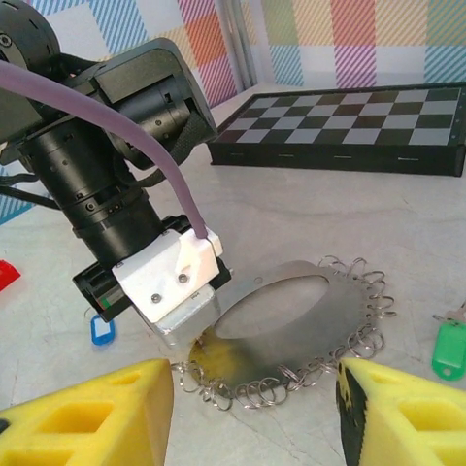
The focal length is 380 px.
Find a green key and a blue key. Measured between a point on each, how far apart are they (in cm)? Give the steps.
Green key: pixel (450, 345), depth ≈ 27.9 cm
Blue key: pixel (101, 330), depth ≈ 37.8 cm
Offset across the image ≈ 29.6 cm
Depth offset = 37.8 - 27.9 = 9.9 cm
Total distance = sqrt(offset across the image^2 + depth offset^2) = sqrt(29.6^2 + 9.9^2) = 31.2 cm
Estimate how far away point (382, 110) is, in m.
0.53
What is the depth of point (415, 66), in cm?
60.8
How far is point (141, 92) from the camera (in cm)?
22.8
